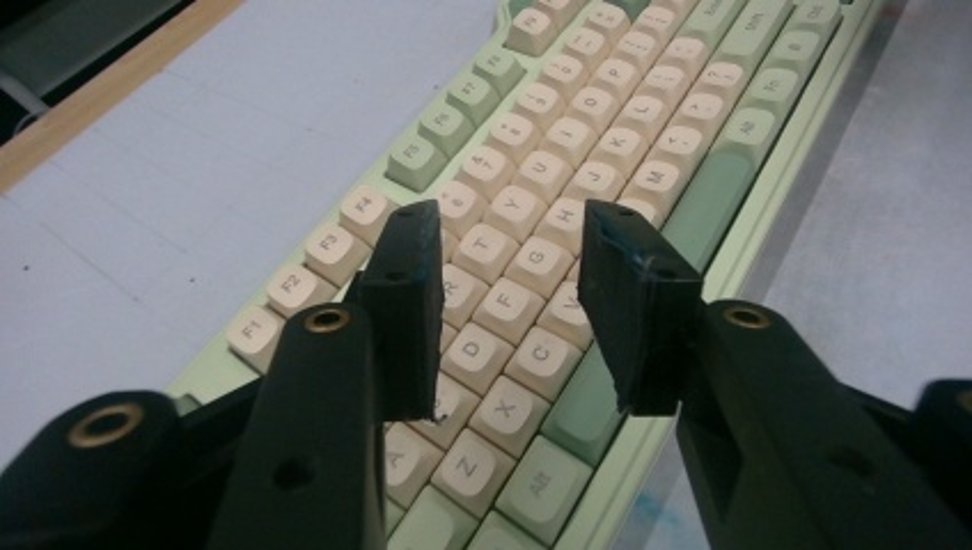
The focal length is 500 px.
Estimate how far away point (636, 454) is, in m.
0.136
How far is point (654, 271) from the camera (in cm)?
8.2
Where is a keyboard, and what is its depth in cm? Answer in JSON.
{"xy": [638, 104], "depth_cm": 19.1}
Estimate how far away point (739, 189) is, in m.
0.166
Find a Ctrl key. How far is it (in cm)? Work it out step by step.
Location: (549, 480)
Endpoints: (513, 472), (572, 507)
Span in the image = √((572 - 513)² + (507 - 472)²) = 69 px
Physical span ≈ 1.7 cm
Depth = focal length · physical span / span in the image = 500 · 1.7 / 69 = 12.3 cm
